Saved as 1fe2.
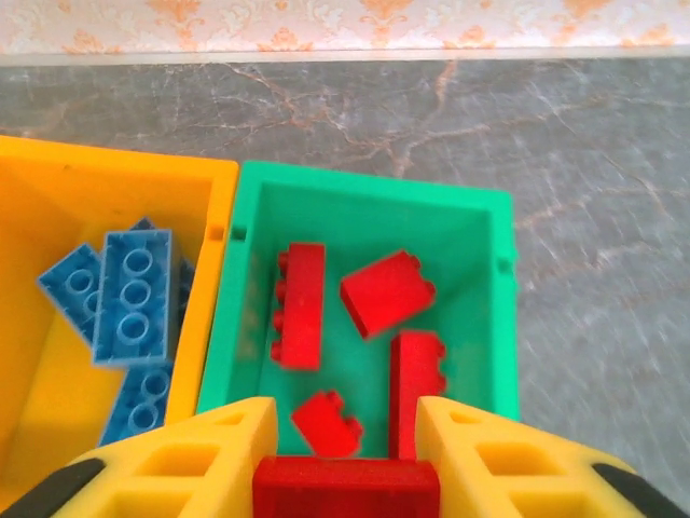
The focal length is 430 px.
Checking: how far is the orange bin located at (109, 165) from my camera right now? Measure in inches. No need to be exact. 7
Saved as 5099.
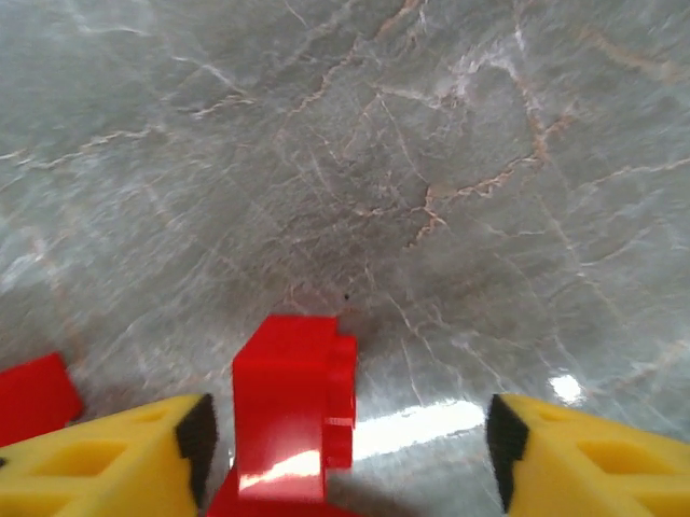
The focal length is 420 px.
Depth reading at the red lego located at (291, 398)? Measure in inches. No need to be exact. 3
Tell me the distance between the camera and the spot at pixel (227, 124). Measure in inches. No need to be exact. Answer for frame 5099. 4
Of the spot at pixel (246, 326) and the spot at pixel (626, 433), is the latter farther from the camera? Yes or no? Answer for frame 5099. No.
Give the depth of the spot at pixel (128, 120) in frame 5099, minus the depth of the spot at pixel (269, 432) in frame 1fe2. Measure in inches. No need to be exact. 1
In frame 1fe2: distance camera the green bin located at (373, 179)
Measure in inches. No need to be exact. 7
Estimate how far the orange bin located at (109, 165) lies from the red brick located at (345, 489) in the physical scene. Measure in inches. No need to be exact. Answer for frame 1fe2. 7
